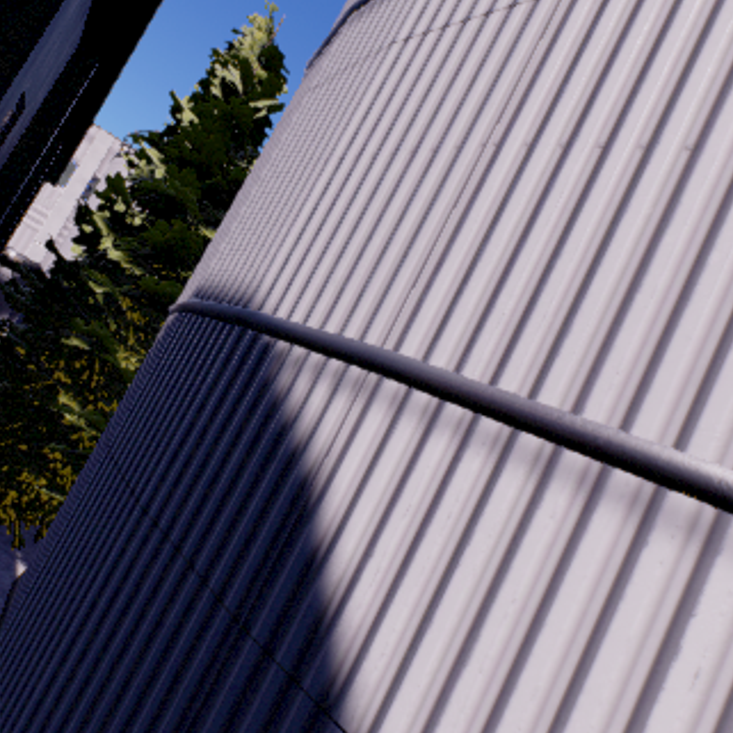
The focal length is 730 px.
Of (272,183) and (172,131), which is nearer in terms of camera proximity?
(272,183)

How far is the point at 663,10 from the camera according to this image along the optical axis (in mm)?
3432

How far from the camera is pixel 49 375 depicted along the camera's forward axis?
612 inches

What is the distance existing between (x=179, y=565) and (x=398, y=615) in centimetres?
149

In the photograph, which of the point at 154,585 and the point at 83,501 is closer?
the point at 154,585

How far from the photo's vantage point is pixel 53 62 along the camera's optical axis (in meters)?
10.9

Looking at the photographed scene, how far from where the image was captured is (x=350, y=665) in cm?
304

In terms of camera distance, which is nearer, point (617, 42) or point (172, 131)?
point (617, 42)

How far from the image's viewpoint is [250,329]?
4.59m

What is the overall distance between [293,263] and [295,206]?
60 cm

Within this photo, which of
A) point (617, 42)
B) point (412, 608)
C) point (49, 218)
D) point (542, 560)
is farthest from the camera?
point (49, 218)

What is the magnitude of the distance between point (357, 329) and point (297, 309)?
63 cm

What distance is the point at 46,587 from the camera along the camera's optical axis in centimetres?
532

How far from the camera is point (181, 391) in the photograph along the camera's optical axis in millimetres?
5015

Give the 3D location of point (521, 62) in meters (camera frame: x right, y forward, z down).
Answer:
(0.78, 3.84, -1.60)

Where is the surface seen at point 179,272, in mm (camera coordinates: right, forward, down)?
(-4675, 17265, -2323)

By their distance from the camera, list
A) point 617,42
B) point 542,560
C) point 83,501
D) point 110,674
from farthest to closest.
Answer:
1. point 83,501
2. point 110,674
3. point 617,42
4. point 542,560

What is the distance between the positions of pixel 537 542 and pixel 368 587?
723 millimetres

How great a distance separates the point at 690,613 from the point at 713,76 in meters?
2.06

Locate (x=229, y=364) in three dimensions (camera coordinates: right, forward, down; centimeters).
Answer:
(-90, 458, -3)

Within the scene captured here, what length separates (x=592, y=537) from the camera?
2.72m

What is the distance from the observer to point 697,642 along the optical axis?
2.46m

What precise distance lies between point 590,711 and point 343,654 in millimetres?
944
